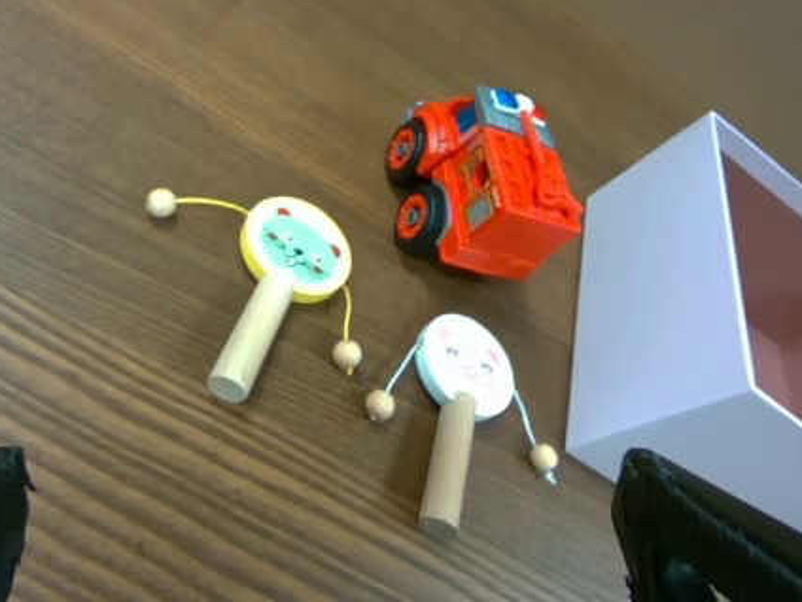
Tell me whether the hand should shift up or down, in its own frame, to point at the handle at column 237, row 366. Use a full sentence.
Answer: To aim directly at the handle at column 237, row 366, the end effector must shift, in its own frame, down.
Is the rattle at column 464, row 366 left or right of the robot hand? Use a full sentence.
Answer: From the hand's current position, the rattle at column 464, row 366 is to the right.
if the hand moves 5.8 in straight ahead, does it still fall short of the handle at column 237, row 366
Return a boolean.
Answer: false
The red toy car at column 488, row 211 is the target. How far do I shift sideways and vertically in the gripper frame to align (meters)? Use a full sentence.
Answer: To center the red toy car at column 488, row 211 on the tool axis, the gripper moves 0.070 m right and 0.022 m down.
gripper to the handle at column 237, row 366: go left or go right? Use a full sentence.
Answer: Aligning the TCP with the handle at column 237, row 366 requires a shift to the left.
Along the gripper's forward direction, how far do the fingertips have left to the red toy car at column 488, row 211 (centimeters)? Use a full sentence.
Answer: Counting only the direction the gripper points, the red toy car at column 488, row 211 is ahead of the jaw tips by 17.1 cm.
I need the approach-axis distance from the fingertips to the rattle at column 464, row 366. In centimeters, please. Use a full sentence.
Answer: The remaining forward travel before the fingers are even with the rattle at column 464, row 366 is 15.4 cm.
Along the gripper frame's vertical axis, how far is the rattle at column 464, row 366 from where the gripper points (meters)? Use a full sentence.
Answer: The up/down move of the end effector in its own frame that lines it up with the rattle at column 464, row 366 is 0.090 m down.
